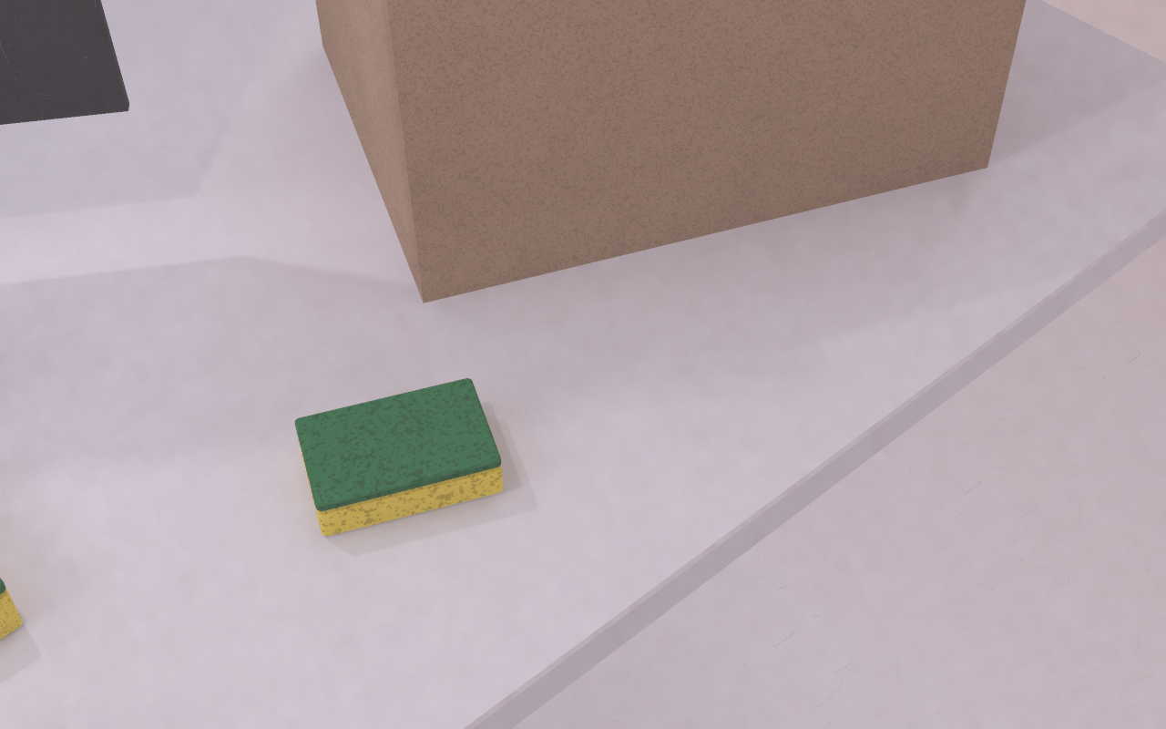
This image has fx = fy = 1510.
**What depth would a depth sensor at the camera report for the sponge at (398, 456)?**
The sponge at (398, 456) is at a depth of 0.826 m.

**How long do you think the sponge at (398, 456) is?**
Along its longest axis, the sponge at (398, 456) measures 0.102 m.

